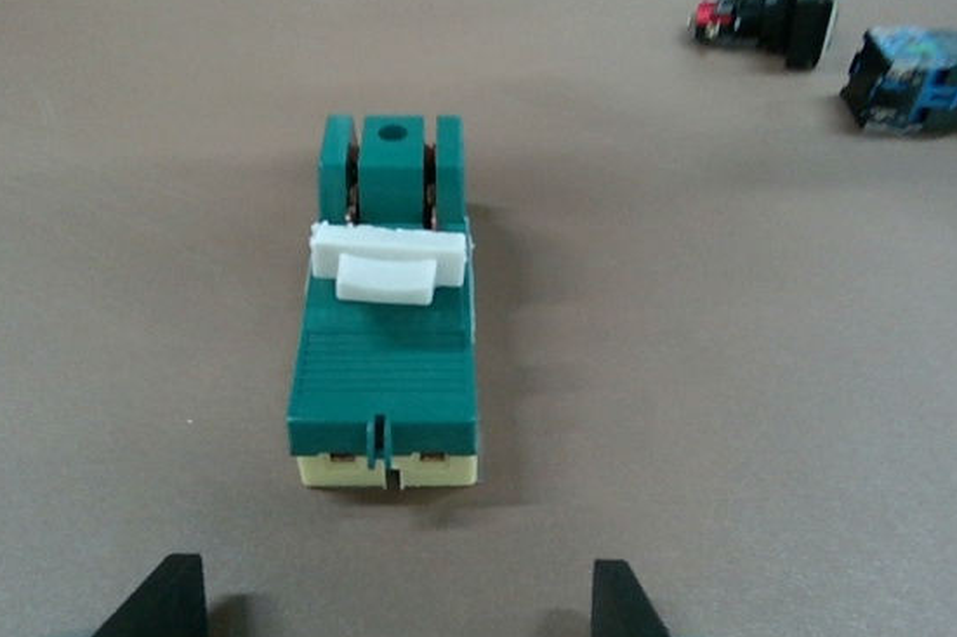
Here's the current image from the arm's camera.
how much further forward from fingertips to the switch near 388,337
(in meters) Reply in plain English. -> The gripper's remaining advance to be level with the switch near 388,337 is 0.007m.
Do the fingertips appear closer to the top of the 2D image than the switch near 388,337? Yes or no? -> No.
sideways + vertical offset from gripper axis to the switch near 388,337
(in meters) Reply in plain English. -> To line the gripper up with the switch near 388,337 in its own frame, it should move 0.003m left and 0.063m up.
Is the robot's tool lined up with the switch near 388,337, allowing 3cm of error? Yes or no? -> No
